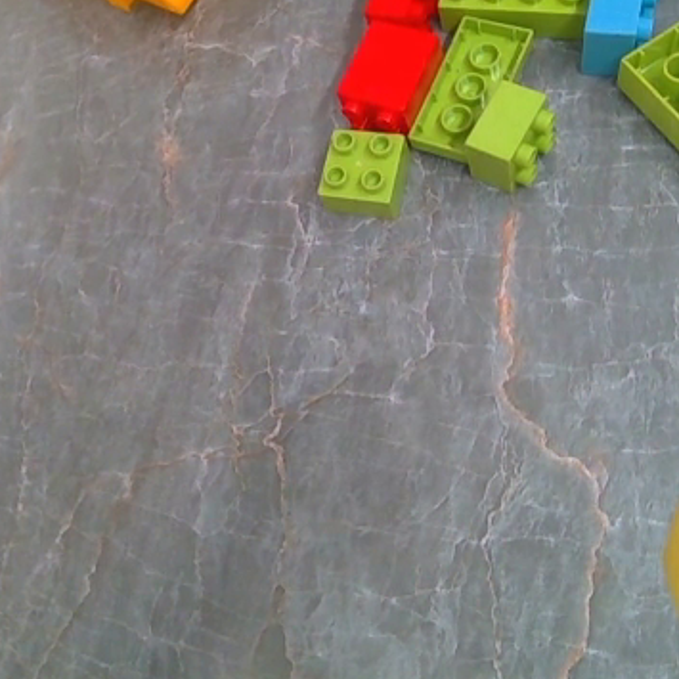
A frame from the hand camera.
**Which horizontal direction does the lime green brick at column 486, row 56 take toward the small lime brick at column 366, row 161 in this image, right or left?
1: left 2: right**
1

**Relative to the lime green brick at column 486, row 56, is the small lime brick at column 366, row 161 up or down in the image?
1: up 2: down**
2

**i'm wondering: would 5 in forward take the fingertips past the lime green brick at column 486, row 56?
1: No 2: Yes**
1

